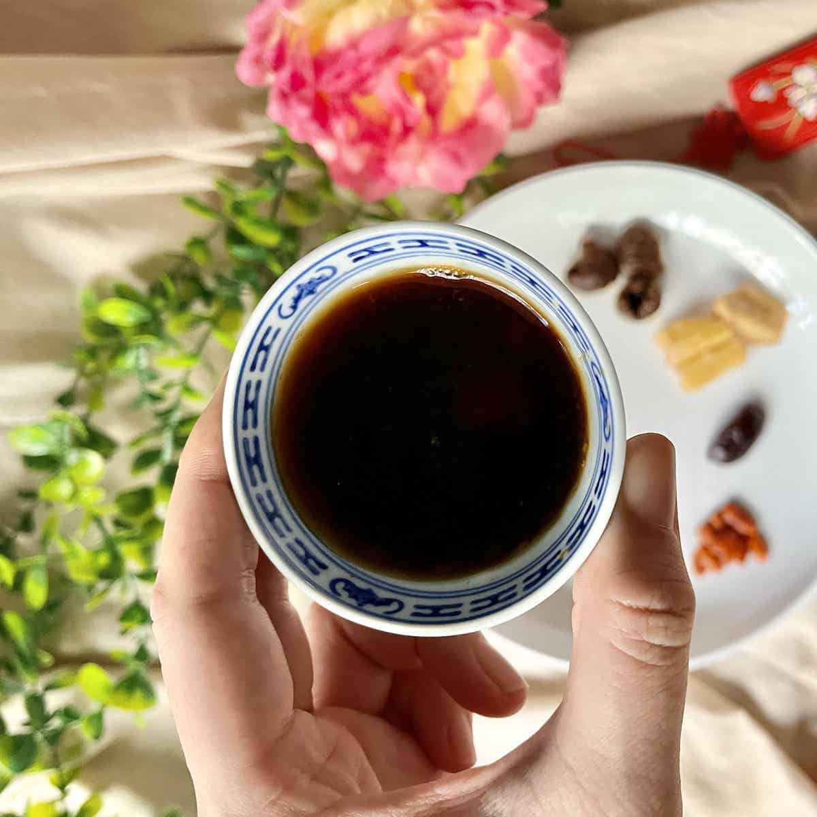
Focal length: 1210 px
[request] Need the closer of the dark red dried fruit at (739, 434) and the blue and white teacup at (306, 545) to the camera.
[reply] the blue and white teacup
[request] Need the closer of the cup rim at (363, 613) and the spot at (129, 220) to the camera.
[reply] the cup rim at (363, 613)
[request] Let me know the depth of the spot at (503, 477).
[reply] 25.1 centimetres
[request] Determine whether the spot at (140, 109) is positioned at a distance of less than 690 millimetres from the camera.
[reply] yep
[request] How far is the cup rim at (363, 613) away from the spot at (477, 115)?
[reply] 12.8 centimetres
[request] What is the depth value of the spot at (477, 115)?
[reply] 28.9 centimetres
